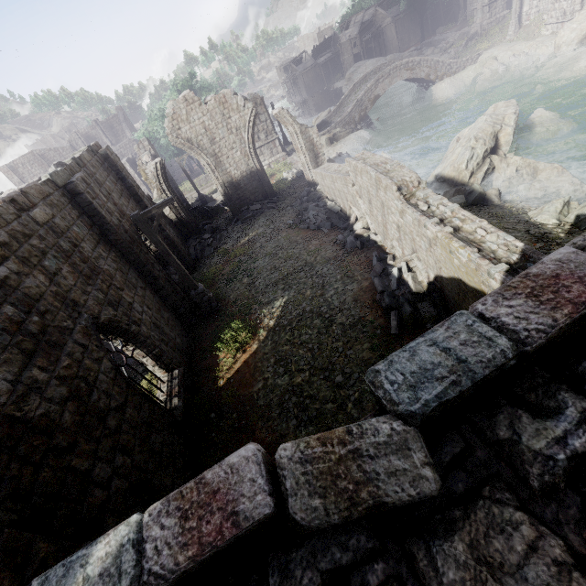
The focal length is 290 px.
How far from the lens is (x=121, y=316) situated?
787 centimetres

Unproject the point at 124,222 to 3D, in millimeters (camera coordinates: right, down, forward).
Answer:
(-6160, -2568, 10742)

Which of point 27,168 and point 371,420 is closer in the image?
point 371,420

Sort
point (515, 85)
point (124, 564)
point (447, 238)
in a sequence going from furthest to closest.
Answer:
point (515, 85) → point (447, 238) → point (124, 564)

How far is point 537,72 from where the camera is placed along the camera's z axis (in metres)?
24.4

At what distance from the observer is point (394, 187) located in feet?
26.8

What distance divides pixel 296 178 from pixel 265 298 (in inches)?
635

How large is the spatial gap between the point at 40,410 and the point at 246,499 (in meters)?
5.20

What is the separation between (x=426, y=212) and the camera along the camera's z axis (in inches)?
277

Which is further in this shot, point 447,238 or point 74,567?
point 447,238

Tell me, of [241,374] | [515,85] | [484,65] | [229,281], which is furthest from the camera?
[484,65]

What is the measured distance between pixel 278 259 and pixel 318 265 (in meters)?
2.53

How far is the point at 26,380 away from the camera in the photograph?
15.2 ft

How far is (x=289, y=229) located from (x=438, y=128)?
67.7ft

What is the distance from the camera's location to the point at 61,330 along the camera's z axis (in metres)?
5.84

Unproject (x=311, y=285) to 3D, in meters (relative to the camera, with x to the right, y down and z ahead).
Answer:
(0.70, -0.29, 10.96)

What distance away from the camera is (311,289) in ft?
35.2

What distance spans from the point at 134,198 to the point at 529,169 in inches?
742

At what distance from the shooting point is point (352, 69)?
57.8m

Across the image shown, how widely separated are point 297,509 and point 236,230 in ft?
63.2

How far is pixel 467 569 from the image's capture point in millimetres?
956

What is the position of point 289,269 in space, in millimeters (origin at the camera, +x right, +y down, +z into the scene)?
(-137, -995, 12492)

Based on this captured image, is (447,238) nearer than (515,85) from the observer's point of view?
Yes
